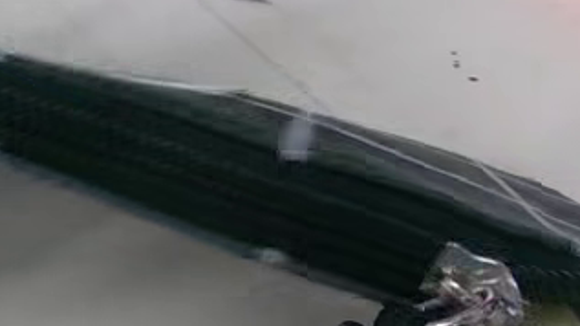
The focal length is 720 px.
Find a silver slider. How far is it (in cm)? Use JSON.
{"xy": [471, 292], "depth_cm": 8.4}
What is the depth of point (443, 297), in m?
0.085
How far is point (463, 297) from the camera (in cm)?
8.4
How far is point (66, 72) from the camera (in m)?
0.088
